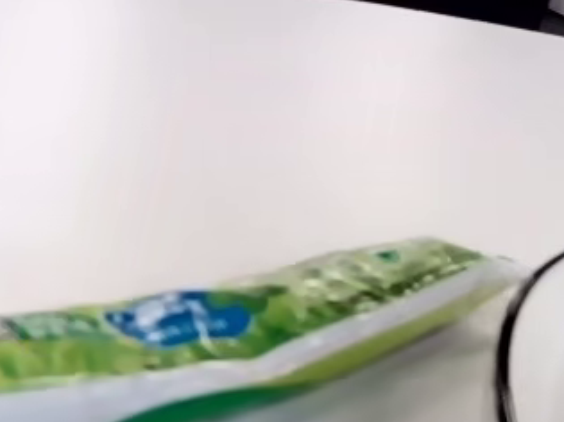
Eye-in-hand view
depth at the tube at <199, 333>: 5.4 inches
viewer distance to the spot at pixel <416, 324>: 6.5 inches
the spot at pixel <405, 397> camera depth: 6.2 inches
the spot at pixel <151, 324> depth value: 5.3 inches
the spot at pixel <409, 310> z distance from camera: 6.4 inches
